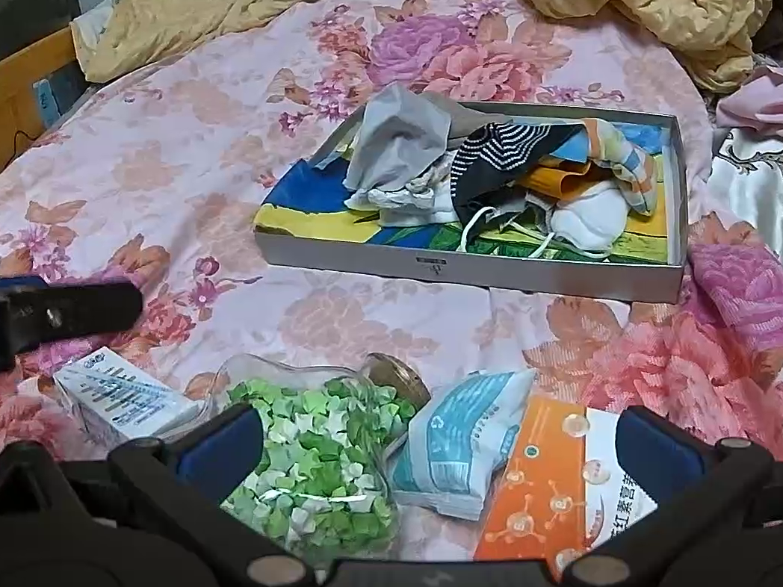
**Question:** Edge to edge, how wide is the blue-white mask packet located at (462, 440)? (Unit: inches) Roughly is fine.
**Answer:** Around 2 inches, I'd say.

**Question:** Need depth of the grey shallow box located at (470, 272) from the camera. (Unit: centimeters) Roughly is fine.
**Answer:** 42 centimeters or so.

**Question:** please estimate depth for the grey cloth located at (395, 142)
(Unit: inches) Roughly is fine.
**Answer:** Maybe 19 inches.

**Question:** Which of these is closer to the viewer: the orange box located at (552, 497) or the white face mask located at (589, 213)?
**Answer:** the orange box

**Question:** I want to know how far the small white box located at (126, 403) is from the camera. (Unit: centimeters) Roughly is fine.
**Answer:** Close to 31 centimeters.

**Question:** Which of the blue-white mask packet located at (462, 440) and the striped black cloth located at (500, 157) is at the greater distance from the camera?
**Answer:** Farther: the striped black cloth

